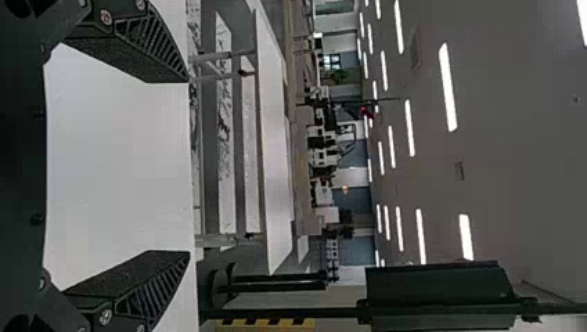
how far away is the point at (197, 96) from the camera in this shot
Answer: 7.6 ft.
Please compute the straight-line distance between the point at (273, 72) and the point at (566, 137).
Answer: 7.1 ft.
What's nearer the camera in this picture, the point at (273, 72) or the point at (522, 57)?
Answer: The point at (273, 72).
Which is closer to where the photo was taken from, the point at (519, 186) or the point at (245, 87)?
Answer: The point at (519, 186).
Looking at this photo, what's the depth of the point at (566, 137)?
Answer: 7.1 ft.
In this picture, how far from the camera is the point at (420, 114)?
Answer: 19.4 ft.
